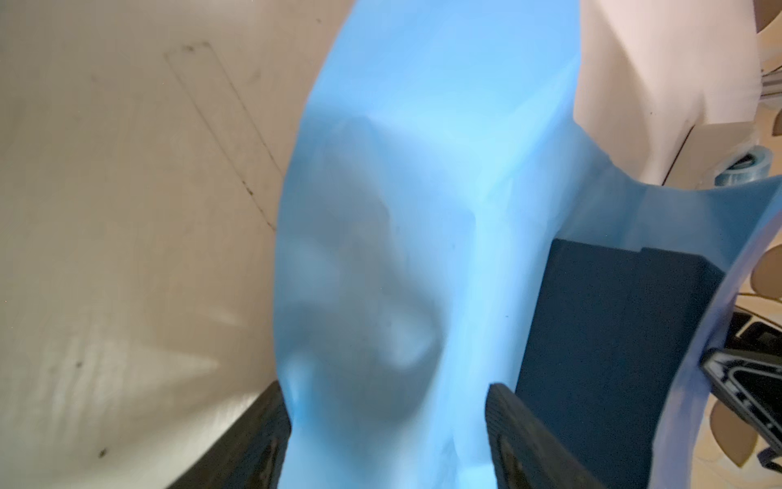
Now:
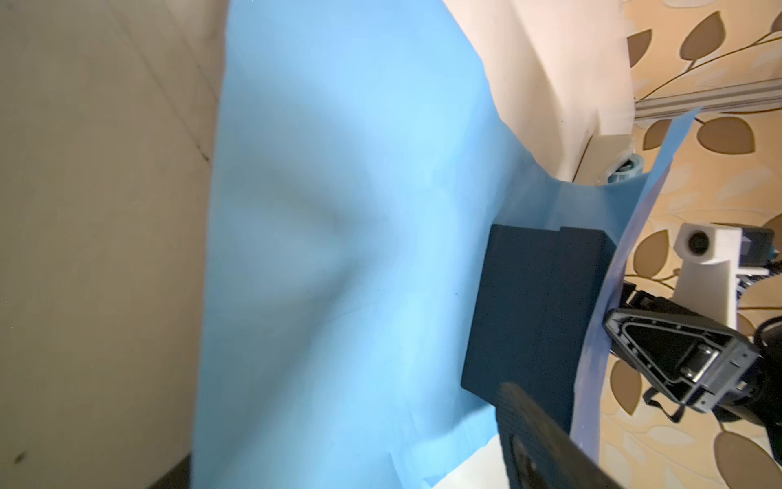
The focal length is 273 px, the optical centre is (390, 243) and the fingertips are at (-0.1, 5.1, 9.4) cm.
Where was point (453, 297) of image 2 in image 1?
[504, 319]
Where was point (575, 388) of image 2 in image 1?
[658, 430]
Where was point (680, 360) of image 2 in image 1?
out of view
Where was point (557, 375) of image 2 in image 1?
[634, 411]
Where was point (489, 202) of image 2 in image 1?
[552, 215]
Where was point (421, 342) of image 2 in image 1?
[466, 367]
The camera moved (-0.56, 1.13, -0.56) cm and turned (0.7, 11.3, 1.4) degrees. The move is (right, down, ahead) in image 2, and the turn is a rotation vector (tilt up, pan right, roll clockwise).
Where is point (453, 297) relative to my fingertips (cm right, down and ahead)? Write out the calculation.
Same point in image 1: (504, 319)
Lens distortion: small
Without the rotation = (504, 319) rotated by (-0.7, -11.3, -1.4) degrees = (447, 316)
Shift in y = 316 − 297 = 19 px
Pixels from centre = 316 − 243 = 73 px
Depth = (focal length × move down − pixels from centre × move ahead) / shift = (273 × 1.13 − 73 × (-0.56)) / 19 = (308.49 − (-40.88)) / 19 = 349.37 / 19 = 18.4 cm
Right of the camera ≈ 4.3 cm
Down from the camera ≈ 3.4 cm
From the fingertips = (right, down, depth) − fingertips = (4.3, 3.4, 18.4) − (-0.1, 5.1, 9.4) = (4.4, -1.7, 9.0) cm
Between the fingers? no
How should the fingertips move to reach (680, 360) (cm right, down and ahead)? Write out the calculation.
Same point in image 1: out of view, so can't triangulate
Depth by eye ≈ 22.0 cm
Right of the camera ≈ 23.5 cm
Down from the camera ≈ 8.9 cm
From the fingertips = (right, down, depth) − fingertips = (23.5, 8.9, 22.0) − (-0.1, 5.1, 9.4) = (23.6, 3.8, 12.6) cm
Between the fingers? no
